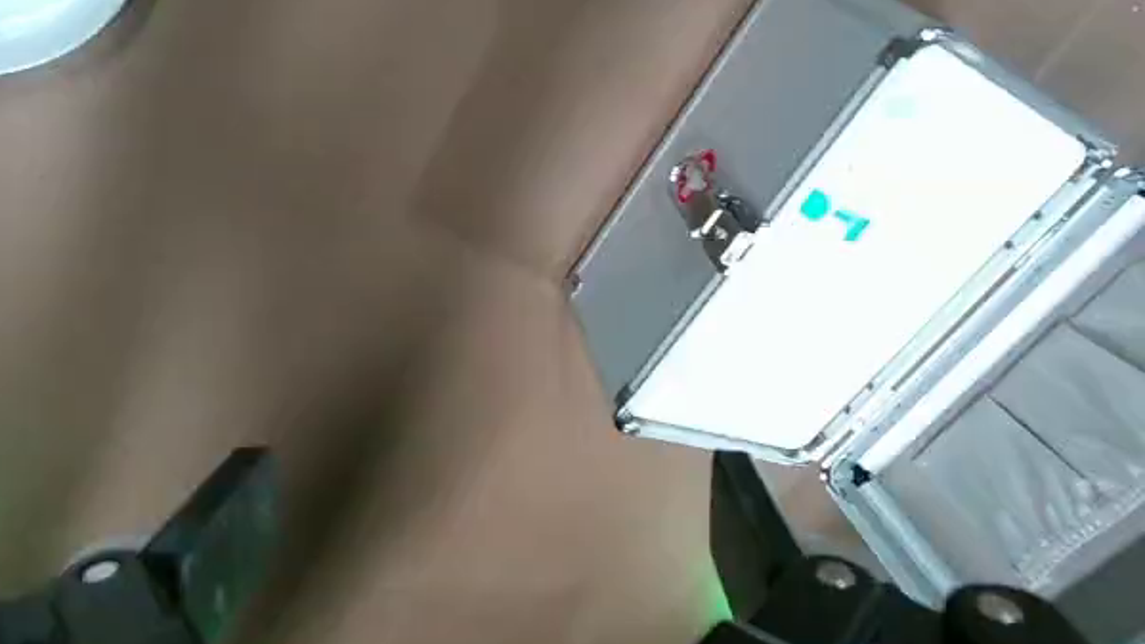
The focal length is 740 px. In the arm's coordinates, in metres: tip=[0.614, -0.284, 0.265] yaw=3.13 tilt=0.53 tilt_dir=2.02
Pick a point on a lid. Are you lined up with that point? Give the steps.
Lid: pixel (956, 163)
Spot straight below the gripper: (392, 32)
Gap right in the picture ≈ 0.254 m
Gap up in the picture ≈ -0.049 m
Picture right, in the arm's axes = (cos(yaw), sin(yaw)) = (cos(3.13), sin(3.13)) = (-1.000, 0.012)
Picture up, in the arm's axes = (-sin(yaw), cos(yaw)) = (-0.012, -1.000)
Move = gap right * picture right + gap up * picture up = 0.254 * (-1.000, 0.012) + (-0.049) * (-0.012, -1.000) = (-0.253, 0.052) m
New position = tip + move = (0.614, -0.284) + (-0.253, 0.052) = (0.361, -0.232) m
Length of the move = sqrt((-0.253)^2 + 0.052^2) = 0.258 m
Lined up (within 0.02 m)? 0.258 >= 0.02, so no
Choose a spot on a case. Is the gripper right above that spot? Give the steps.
Case: pixel (866, 268)
Spot straight below the gripper: (392, 32)
Gap right in the picture ≈ 0.221 m
Gap up in the picture ≈ -0.107 m
Picture right, in the arm's axes = (cos(yaw), sin(yaw)) = (cos(3.13), sin(3.13)) = (-1.000, 0.012)
Picture up, in the arm's axes = (-sin(yaw), cos(yaw)) = (-0.012, -1.000)
Move = gap right * picture right + gap up * picture up = 0.221 * (-1.000, 0.012) + (-0.107) * (-0.012, -1.000) = (-0.220, 0.110) m
New position = tip + move = (0.614, -0.284) + (-0.220, 0.110) = (0.394, -0.174) m
Length of the move = sqrt((-0.220)^2 + 0.110^2) = 0.246 m
Lined up (within 0.02 m)? 0.246 >= 0.02, so no
